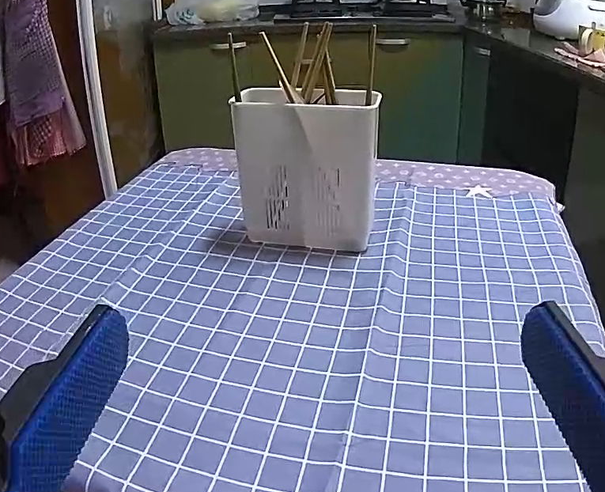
<question>Estimate depth: the point at (512, 394). Use millimeters. A rough figure will do.</question>
<answer>331</answer>
<question>what is distance of the point at (327, 444) to the camera
Use millimeters. A rough figure will do.</question>
<answer>310</answer>
<question>How far is the point at (85, 247) from me, looking through this camera? Use millimeters. A rough figure will do.</question>
<answer>536</answer>
<question>How far from the point at (325, 149) is the point at (327, 444)? Use millimeters. A rough figure will do.</question>
<answer>268</answer>
<question>How distant is the point at (234, 157) from the point at (85, 247)? Use millimeters. A rough figure will do.</question>
<answer>308</answer>
